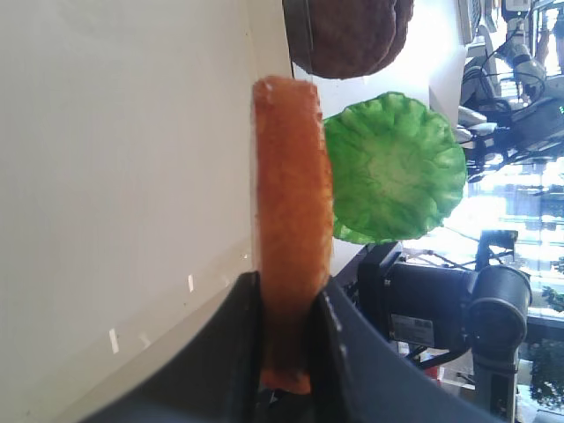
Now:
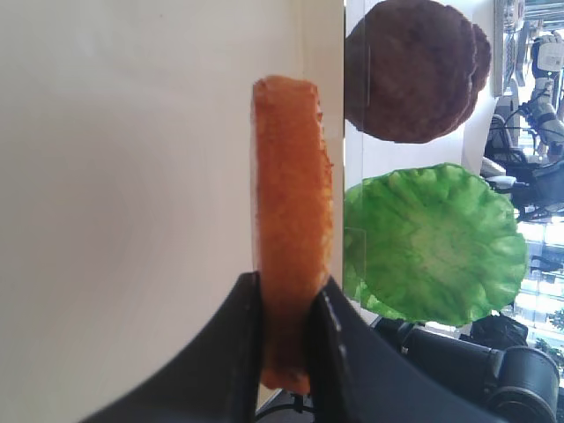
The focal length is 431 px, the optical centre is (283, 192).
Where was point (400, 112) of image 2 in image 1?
[340, 50]
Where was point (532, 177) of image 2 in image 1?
[512, 121]
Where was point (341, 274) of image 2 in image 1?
hidden
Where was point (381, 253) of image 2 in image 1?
[344, 184]
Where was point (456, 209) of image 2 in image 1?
[402, 133]
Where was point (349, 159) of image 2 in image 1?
hidden
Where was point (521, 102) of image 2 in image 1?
[495, 48]
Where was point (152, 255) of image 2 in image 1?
[128, 187]
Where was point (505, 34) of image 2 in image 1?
out of view
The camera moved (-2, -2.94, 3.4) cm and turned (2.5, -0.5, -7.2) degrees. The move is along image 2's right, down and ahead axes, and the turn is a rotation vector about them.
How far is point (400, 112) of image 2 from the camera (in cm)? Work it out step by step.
Same point in image 1: (340, 50)
Lens distortion: small
Without the rotation = (340, 50) rotated by (-2.5, 0.5, 7.2) degrees = (359, 79)
Disparity in x = 359 - 400 = -41 px
Pixels from centre = 359 - 283 = 76 px
Depth = (focal length * move right - pixels from centre * move ahead) / disparity = (431 * (-2) - 76 * 3.4) / (-41) = (-862 - 258.4) / (-41) = -1120.4 / (-41) = 27.3 cm
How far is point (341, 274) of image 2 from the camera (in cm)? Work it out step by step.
Same point in image 1: hidden, so can't triangulate
Depth by eye ~ 29.2 cm
